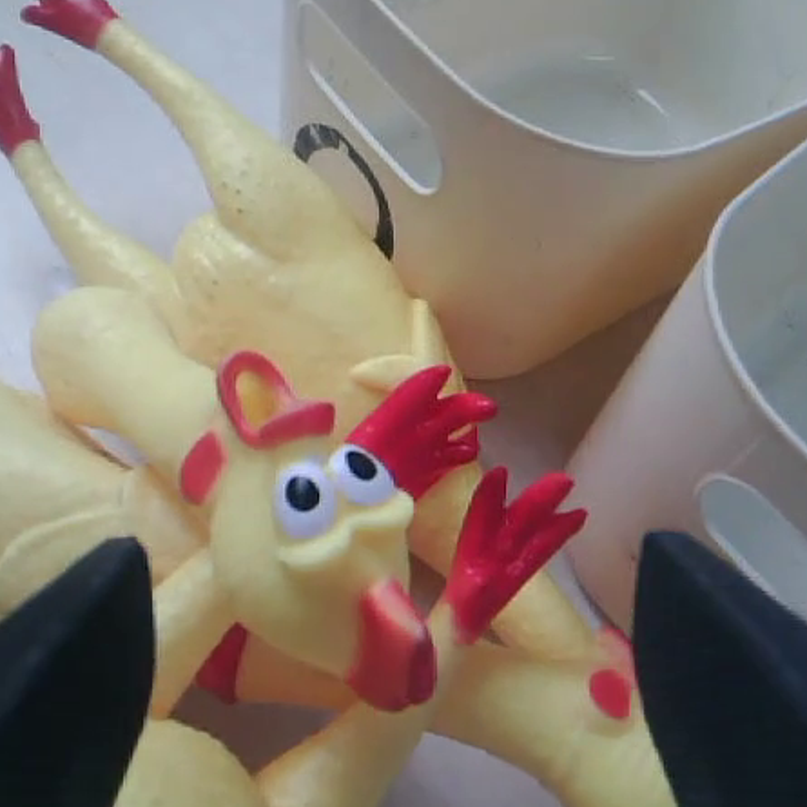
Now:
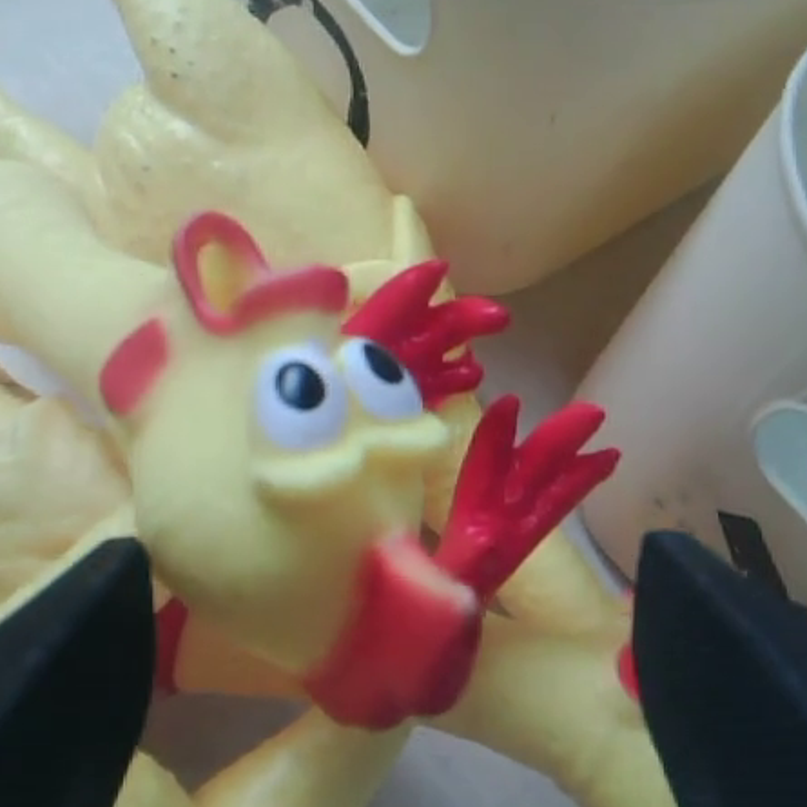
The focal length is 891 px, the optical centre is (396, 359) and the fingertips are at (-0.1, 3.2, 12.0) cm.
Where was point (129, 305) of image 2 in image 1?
[199, 407]
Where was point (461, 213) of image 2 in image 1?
[469, 310]
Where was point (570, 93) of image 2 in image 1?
[551, 227]
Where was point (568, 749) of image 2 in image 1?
[548, 752]
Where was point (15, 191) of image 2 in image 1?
[109, 316]
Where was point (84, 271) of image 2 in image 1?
[164, 379]
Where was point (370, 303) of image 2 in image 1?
[389, 399]
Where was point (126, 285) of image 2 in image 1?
[196, 390]
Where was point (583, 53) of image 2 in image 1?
[559, 200]
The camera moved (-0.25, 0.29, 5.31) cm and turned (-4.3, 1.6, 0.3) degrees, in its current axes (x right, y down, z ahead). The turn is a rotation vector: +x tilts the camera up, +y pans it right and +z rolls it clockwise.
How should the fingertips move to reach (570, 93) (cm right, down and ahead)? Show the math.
Same point in image 1: (551, 227)
Lens distortion: small
Without the rotation = (551, 227) rotated by (4.3, -1.6, -0.3) degrees = (527, 158)
Shift in y = 158 - 93 = 65 px
Pixels from centre = 158 - 359 = -201 px
Depth = (focal length · move down - pixels from centre · move ahead) / shift = (891 · 0.29 - (-201) · 5.31) / 65 = (258.39 - (-1067.31)) / 65 = 1325.7 / 65 = 20.4 cm
Right of the camera = (x - centre x) · depth / focal length = (570 - 396) · 20.4 / 891 = 4.0 cm
Down from the camera = (y - centre y) · depth / focal length = (93 - 359) · 20.4 / 891 = -6.1 cm
From the fingertips = (right, down, depth) - fingertips = (4.0, -6.1, 20.4) - (-0.1, 3.2, 12.0) = (4.1, -9.3, 8.4) cm
Between the fingers? no
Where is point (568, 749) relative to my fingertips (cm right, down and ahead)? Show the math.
Same point in image 1: (548, 752)
Lens distortion: small
Without the rotation = (548, 752) rotated by (4.3, -1.6, -0.3) degrees = (520, 672)
Shift in y = 672 - 749 = -77 px
Pixels from centre = 672 - 359 = 313 px
Depth = (focal length · move down - pixels from centre · move ahead) / shift = (891 · 0.29 - 313 · 5.31) / (-77) = (258.39 - 1662.03) / (-77) = -1403.64 / (-77) = 18.2 cm
Right of the camera = (x - centre x) · depth / focal length = (568 - 396) · 18.2 / 891 = 3.5 cm
Down from the camera = (y - centre y) · depth / focal length = (749 - 359) · 18.2 / 891 = 8.0 cm
From the fingertips = (right, down, depth) - fingertips = (3.5, 8.0, 18.2) - (-0.1, 3.2, 12.0) = (3.6, 4.8, 6.2) cm
Between the fingers? no
